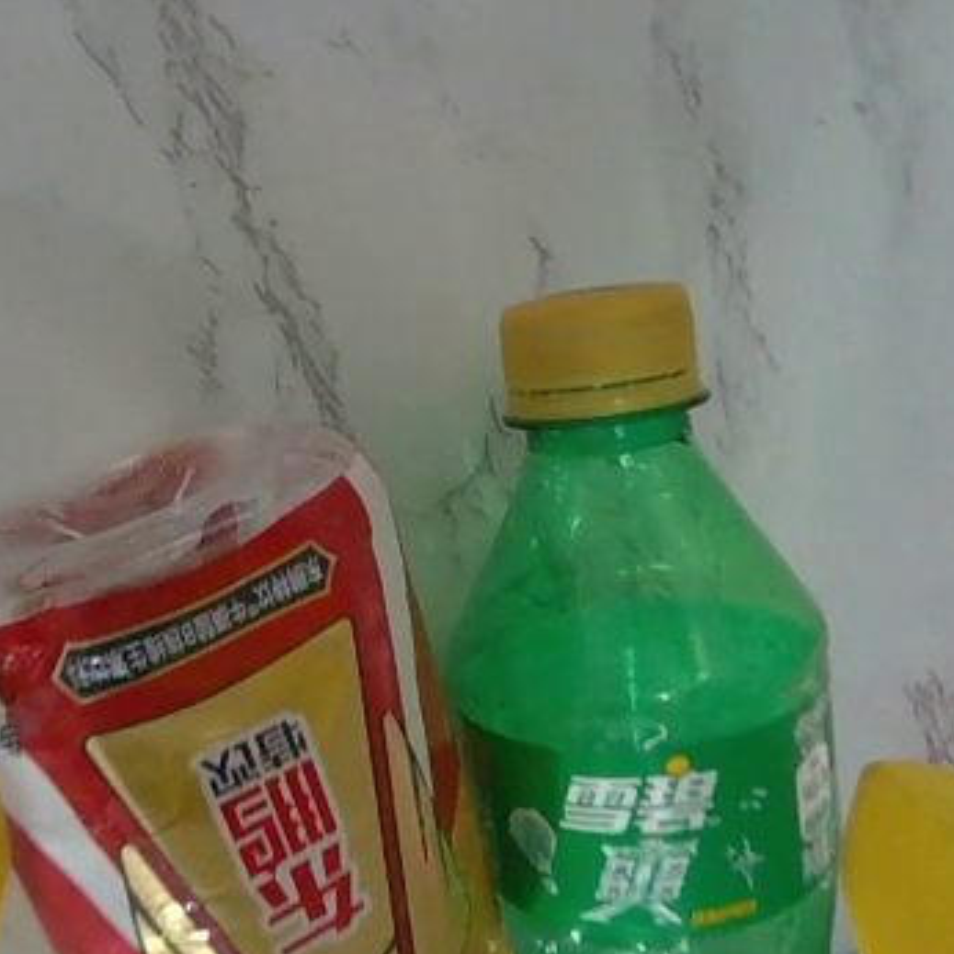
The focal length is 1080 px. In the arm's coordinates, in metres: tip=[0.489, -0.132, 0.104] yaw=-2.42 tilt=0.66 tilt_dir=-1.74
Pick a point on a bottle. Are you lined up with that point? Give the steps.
Bottle: at (641, 643)
Going straight down, the gripper lands at: (283, 707)
Gap right in the image: about 0.058 m
Gap up in the image: about -0.002 m
Image right, in the arm's axes = (cos(yaw), sin(yaw)) = (cos(-2.42), sin(-2.42)) = (-0.751, -0.661)
Image up, in the arm's axes = (-sin(yaw), cos(yaw)) = (0.661, -0.751)
Move = gap right * image right + gap up * image up = 0.058 * (-0.751, -0.661) + (-0.002) * (0.661, -0.751) = (-0.045, -0.037) m
New position = tip + move = (0.489, -0.132) + (-0.045, -0.037) = (0.444, -0.169) m
Distance to move = sqrt((-0.045)^2 + (-0.037)^2) = 0.058 m
Lined up (within 0.02 m)? 0.058 >= 0.02, so no
